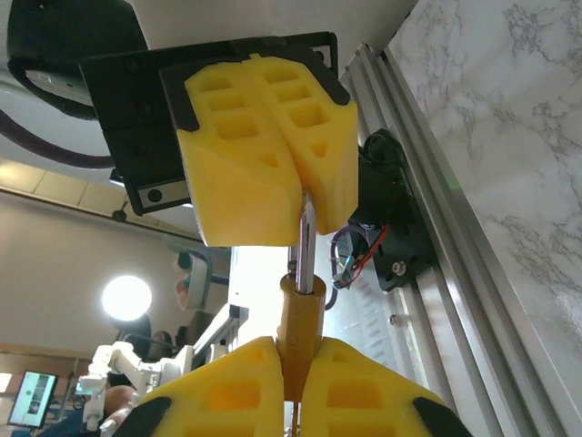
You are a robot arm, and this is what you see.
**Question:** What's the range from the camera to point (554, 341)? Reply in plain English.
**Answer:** Estimated at 21.9 cm.

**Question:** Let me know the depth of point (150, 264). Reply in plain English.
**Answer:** Point (150, 264) sits about 310.7 cm away.

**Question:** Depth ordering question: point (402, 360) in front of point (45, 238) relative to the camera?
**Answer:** yes

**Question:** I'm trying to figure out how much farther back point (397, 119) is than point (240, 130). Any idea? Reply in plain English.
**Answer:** That's about 34.1 cm.

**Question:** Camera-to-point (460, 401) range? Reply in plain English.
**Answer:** Roughly 26.5 cm.

